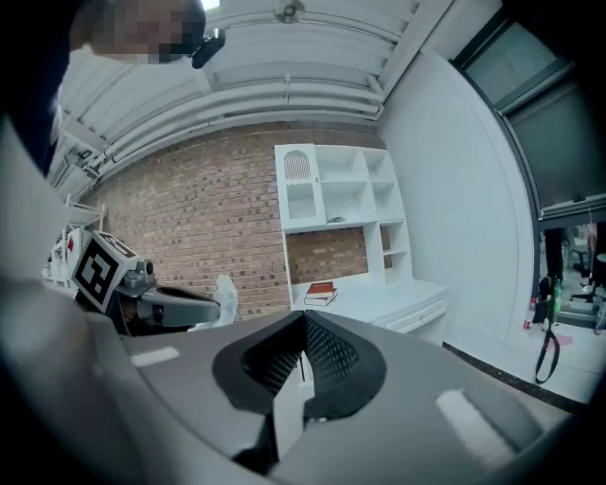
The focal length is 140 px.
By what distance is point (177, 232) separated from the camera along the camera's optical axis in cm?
110.3

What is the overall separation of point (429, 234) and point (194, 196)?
7.251 ft

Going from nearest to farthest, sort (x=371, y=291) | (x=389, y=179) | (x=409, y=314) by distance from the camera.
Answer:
(x=409, y=314) < (x=371, y=291) < (x=389, y=179)

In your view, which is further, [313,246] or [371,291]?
[313,246]

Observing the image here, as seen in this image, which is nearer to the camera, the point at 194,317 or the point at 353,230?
the point at 194,317

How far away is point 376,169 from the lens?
4.064 ft

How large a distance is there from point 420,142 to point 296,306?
171.0cm

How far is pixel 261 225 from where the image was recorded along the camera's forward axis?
1.199 metres

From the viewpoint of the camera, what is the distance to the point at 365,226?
1167 mm

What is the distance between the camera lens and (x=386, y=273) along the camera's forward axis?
1.206m

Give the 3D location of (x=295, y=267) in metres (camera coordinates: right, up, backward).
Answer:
(-0.088, -0.233, -1.207)

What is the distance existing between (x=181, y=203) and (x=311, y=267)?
4.616 feet

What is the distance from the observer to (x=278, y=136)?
128.2 cm

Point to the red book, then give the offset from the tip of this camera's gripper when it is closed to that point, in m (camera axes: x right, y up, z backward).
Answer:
[321,293], offset (0.101, -0.272, -0.741)

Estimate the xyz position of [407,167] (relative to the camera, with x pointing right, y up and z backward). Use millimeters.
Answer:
(1020, 736, -1175)

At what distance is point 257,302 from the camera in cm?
114.6

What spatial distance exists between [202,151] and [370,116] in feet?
6.210

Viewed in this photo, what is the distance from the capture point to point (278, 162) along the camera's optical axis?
36.53 inches
